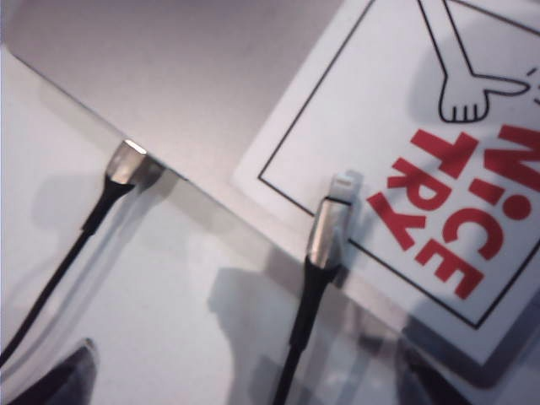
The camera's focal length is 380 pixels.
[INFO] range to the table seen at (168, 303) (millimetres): 152
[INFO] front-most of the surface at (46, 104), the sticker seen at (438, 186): sticker seen at (438, 186)
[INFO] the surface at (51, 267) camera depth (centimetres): 16.9
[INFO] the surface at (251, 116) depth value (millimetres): 128
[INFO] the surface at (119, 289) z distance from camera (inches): 6.3
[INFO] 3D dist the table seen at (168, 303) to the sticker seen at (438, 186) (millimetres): 108
